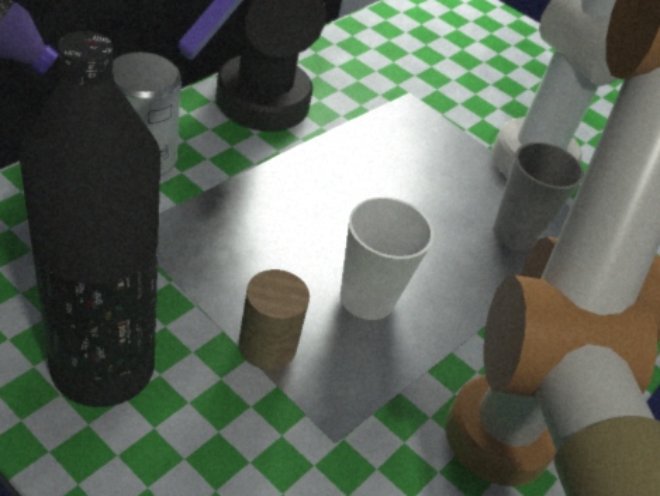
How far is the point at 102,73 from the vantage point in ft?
1.479

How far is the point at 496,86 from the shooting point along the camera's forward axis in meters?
1.080

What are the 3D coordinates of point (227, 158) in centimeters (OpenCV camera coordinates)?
(-11.4, -9.9, 88.2)

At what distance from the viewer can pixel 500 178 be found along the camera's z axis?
3.094 ft

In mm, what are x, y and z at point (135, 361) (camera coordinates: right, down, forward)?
(-153, 89, 618)

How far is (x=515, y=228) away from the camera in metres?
0.840

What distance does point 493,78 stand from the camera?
1093mm

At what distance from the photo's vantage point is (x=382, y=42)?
1105 millimetres

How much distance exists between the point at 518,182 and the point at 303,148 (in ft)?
0.821

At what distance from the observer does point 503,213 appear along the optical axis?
0.845 meters

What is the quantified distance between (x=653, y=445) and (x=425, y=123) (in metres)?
0.646

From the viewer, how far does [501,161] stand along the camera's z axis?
94.0 centimetres

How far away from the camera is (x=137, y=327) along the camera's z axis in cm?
58.8

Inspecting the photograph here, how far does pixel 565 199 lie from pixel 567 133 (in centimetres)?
13.1

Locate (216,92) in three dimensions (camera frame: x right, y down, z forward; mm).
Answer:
(-135, -184, 945)

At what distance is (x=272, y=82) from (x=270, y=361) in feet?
1.176
